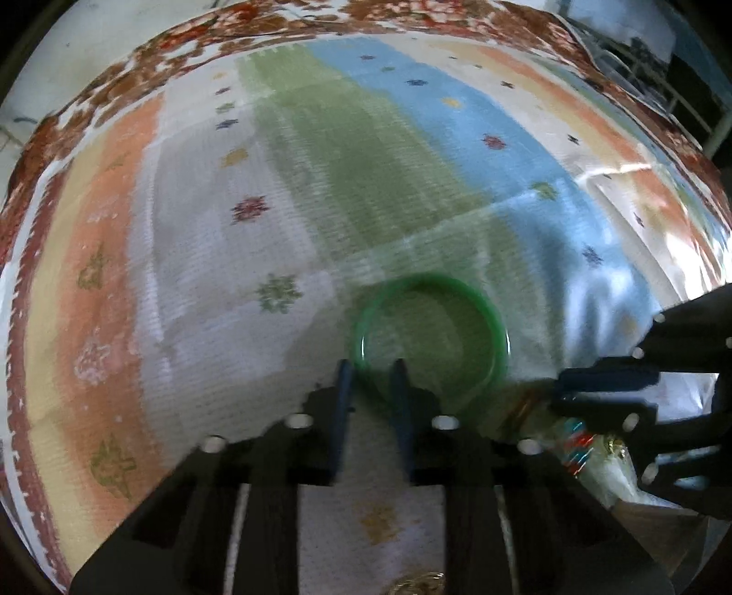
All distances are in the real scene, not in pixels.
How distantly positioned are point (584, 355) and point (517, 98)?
312mm

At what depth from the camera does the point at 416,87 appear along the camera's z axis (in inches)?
8.83

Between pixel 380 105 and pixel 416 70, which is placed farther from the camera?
pixel 416 70

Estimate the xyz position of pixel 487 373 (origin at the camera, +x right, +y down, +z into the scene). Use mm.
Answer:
(54, 33, 120)

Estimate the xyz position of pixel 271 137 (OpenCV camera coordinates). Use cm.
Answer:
(-7.6, -12.5, 17.8)

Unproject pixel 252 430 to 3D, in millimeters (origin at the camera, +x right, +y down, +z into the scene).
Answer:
(-51, 55, 104)

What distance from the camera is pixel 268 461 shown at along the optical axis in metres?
0.060

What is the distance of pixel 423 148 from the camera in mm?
178

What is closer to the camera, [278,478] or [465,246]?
[278,478]

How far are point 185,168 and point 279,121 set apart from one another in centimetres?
8.5

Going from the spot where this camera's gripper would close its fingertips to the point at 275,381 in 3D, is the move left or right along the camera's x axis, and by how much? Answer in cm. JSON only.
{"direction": "left", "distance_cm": 4.1}

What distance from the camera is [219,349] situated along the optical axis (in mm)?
117

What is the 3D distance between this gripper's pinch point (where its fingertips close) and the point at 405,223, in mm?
82

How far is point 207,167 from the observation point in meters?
0.165

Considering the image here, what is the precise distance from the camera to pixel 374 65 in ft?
0.824

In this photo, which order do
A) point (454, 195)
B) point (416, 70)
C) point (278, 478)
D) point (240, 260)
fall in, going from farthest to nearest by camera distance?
point (416, 70)
point (454, 195)
point (240, 260)
point (278, 478)

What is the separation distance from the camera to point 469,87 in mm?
237

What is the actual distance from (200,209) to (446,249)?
5.99 inches

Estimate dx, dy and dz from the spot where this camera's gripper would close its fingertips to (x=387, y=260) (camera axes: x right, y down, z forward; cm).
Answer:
(0.9, -5.5, 0.9)

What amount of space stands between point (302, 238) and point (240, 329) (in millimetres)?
56

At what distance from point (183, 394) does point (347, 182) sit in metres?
0.148

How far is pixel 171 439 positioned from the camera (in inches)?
3.80

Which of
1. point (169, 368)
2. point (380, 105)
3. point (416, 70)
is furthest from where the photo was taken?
point (416, 70)

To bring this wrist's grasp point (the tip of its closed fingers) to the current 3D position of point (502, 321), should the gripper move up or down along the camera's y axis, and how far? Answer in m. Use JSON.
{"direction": "up", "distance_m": 0.025}

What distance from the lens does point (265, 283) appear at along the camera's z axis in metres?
0.131

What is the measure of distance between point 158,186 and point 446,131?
0.233m

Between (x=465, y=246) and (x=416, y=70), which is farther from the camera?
(x=416, y=70)
